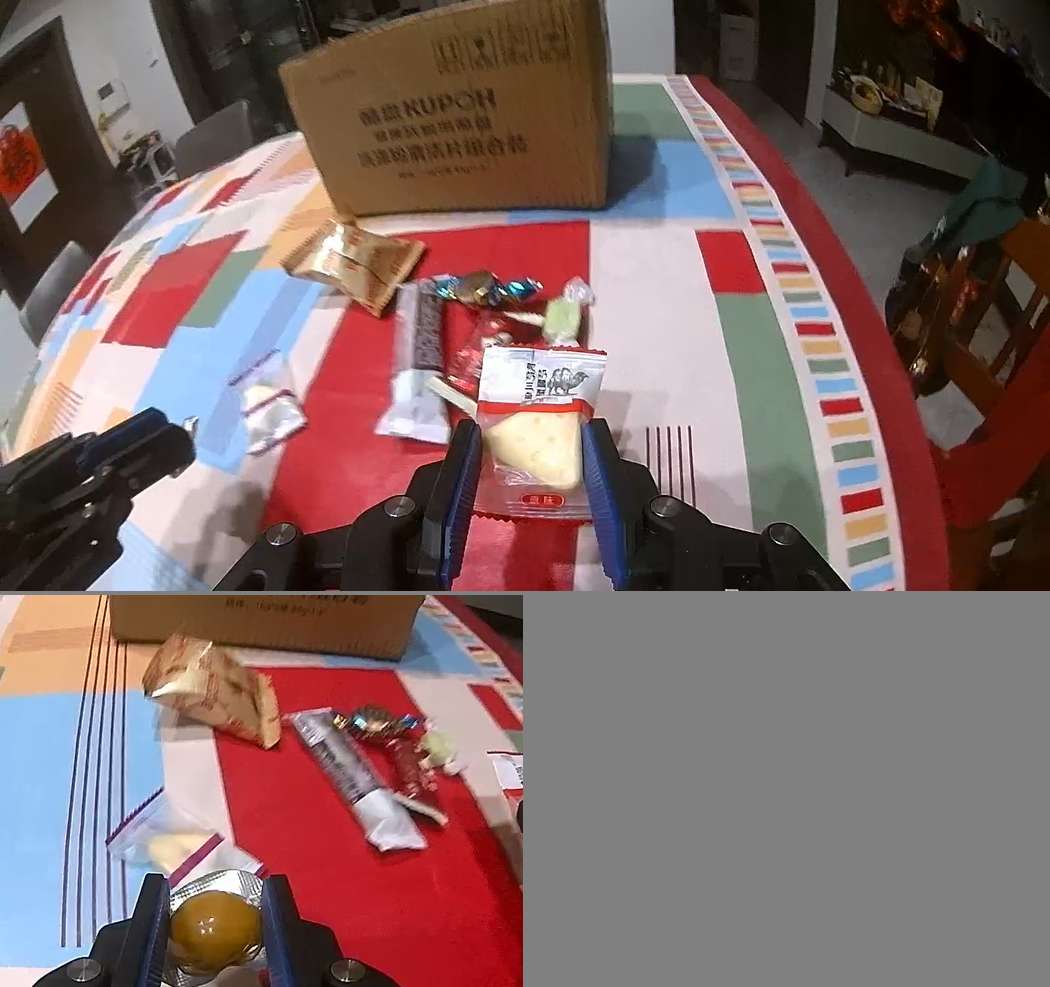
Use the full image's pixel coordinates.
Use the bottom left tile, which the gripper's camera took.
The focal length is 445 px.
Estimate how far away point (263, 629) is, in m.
0.314
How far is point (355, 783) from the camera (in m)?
0.225
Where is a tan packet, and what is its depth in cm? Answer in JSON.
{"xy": [212, 687], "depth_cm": 24.1}
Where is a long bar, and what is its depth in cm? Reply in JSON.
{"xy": [356, 782], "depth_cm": 22.5}
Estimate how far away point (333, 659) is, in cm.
33.2
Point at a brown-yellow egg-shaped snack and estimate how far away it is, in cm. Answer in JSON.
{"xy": [213, 927], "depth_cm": 11.7}
